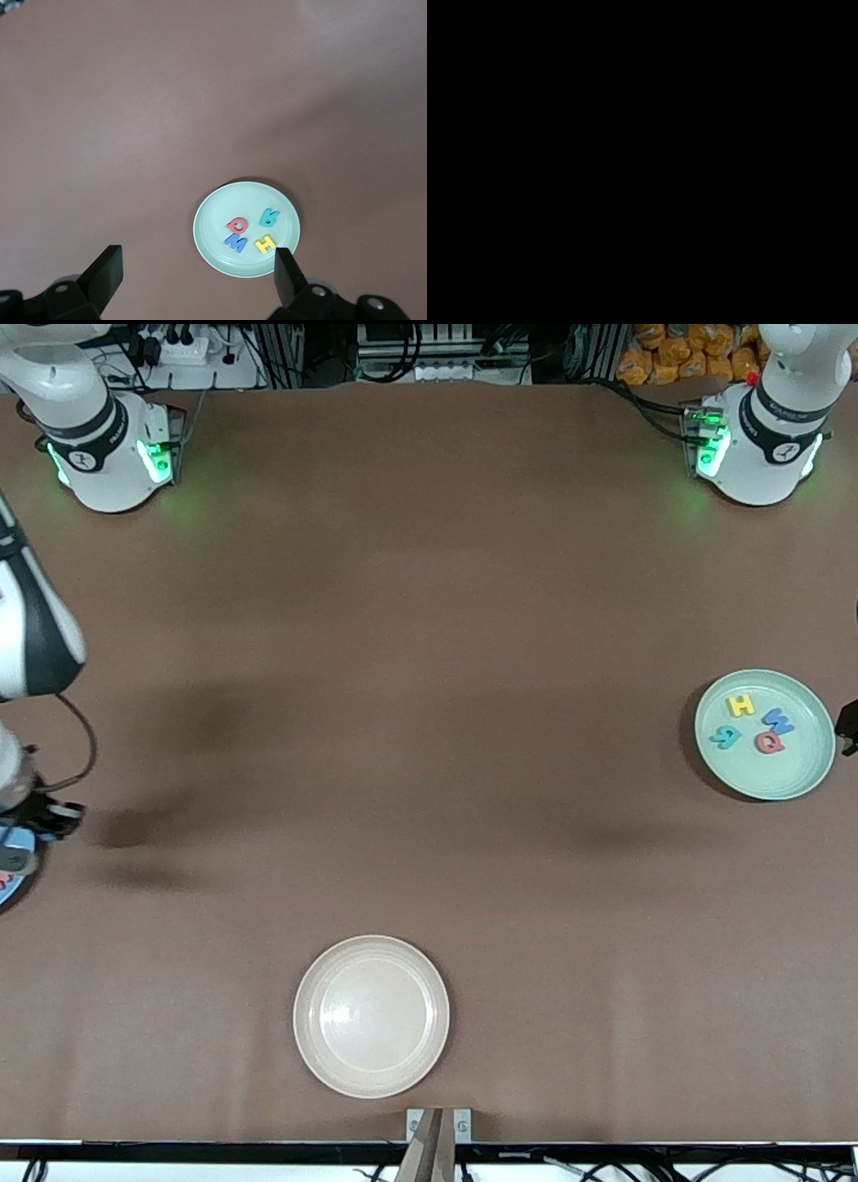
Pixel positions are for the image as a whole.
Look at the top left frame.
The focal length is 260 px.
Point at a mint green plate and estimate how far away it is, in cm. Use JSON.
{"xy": [213, 233], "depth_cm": 51.4}
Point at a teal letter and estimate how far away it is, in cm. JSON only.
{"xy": [269, 217], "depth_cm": 49.4}
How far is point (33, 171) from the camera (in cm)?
50.8
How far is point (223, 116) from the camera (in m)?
0.47
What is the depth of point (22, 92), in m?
0.47
